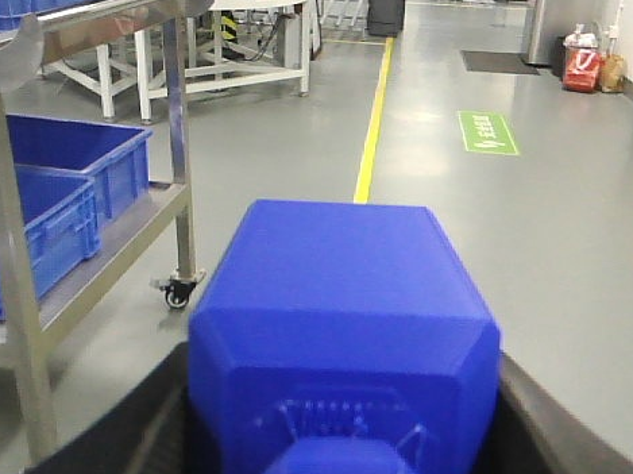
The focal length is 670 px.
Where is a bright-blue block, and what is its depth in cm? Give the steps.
Location: (340, 323)
Endpoints: (190, 376), (497, 376)
Apparent size = 497 − 190 = 307 px
Actual size ≈ 4.5 cm
Depth = focal length × actual size ÷ apparent size = 670 × 4.5 ÷ 307 = 9.8 cm
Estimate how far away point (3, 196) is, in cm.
103.9
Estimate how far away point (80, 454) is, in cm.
8.3
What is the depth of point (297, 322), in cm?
10.3
